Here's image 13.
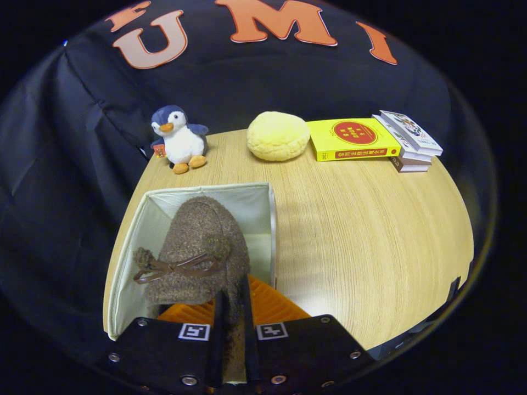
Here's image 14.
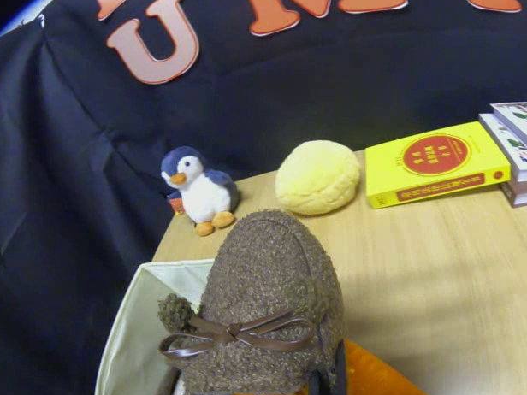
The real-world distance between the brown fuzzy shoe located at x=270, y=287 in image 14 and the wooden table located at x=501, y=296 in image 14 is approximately 13.3 in.
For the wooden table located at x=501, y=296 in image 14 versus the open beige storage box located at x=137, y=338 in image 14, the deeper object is the open beige storage box.
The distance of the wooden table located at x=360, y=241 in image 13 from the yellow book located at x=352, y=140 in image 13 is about 12.0 in.
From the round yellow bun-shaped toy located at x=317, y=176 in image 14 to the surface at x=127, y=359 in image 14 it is 17.6 in.
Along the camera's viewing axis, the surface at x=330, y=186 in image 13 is 16.1 in out.
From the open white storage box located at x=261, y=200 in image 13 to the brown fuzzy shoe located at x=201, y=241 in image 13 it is 4.4 in.
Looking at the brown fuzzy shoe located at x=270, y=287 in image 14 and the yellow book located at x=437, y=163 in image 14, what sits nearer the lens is the brown fuzzy shoe.
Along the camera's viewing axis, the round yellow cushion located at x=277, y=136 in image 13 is 15.6 in out.
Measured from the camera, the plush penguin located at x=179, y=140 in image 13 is 16.7 in away.
